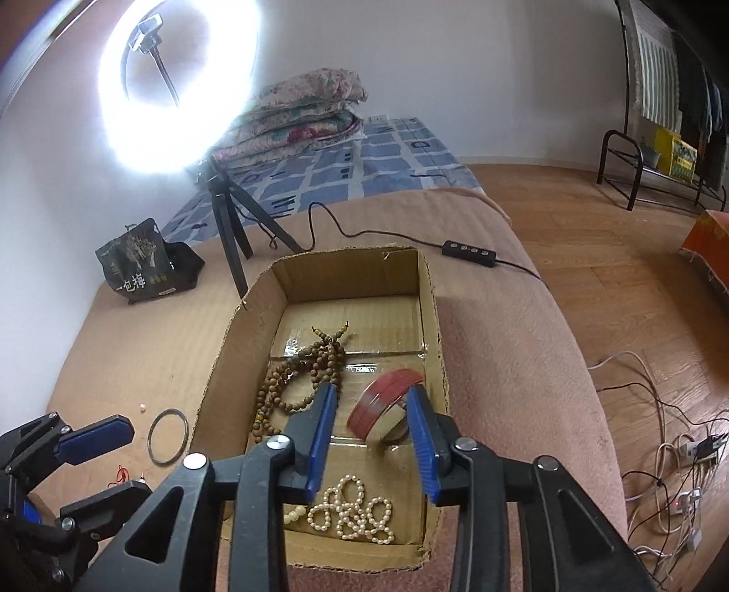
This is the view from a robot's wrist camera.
which nearer the point at <528, 145> or the point at <288, 140>	point at <288, 140>
estimated depth of the point at <201, 440> (millimeters)	171
farther of the point at <546, 129> and the point at <162, 350>	point at <546, 129>
